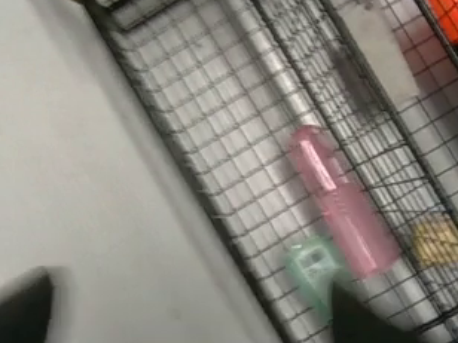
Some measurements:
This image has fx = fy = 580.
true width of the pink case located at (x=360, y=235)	2.3 cm.
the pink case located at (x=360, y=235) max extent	8.5 cm.
